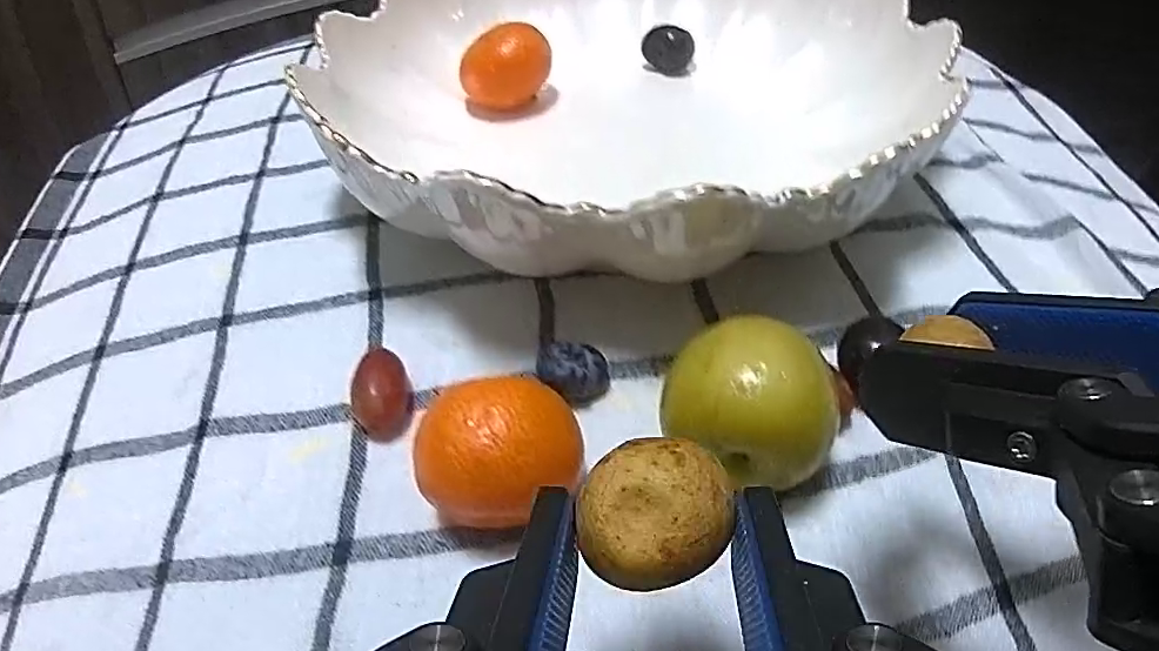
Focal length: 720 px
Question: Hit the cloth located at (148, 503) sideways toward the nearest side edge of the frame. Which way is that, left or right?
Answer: left

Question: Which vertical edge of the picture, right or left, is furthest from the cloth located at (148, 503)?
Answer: right

